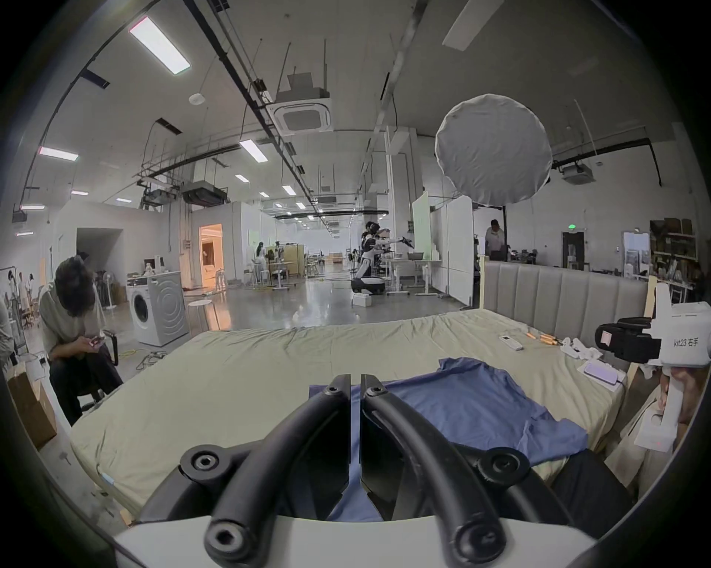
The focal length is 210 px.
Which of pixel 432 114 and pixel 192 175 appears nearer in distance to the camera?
pixel 432 114

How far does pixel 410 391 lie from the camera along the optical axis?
1.952ft

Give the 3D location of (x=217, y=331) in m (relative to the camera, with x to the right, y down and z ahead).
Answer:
(-0.892, 0.305, 1.158)

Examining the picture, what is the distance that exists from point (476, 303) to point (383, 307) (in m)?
1.538

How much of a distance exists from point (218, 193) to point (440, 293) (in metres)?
7.387

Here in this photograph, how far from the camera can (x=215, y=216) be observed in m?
6.222

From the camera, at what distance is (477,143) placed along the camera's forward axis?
1033mm

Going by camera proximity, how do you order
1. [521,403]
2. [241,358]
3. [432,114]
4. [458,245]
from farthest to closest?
[432,114] → [458,245] → [241,358] → [521,403]

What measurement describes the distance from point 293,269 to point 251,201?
322.0 cm

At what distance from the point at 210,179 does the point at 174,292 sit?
19.794 ft

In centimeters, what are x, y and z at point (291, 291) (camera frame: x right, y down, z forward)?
(-164.6, 18.2, 525.2)

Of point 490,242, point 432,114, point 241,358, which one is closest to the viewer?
point 241,358

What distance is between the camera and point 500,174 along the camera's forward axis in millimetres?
1104

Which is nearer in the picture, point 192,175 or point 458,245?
point 458,245

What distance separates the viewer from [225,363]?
2.510 ft

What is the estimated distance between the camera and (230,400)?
53.0 cm

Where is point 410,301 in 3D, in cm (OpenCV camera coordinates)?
(98.2, 30.9, 372.7)

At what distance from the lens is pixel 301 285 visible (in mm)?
6119

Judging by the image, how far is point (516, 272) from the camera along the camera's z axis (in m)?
1.020

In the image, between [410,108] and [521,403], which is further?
[410,108]

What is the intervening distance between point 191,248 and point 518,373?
8.799 m

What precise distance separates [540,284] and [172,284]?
3.440 m

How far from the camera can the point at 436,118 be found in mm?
4773
